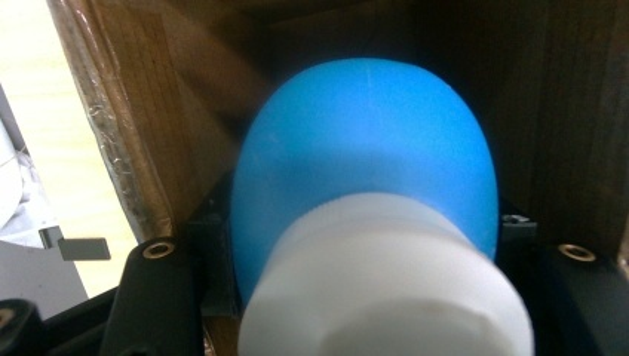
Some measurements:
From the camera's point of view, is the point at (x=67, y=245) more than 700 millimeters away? no
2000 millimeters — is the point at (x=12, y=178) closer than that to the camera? yes
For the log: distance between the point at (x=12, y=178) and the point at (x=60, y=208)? roughly 979 millimeters
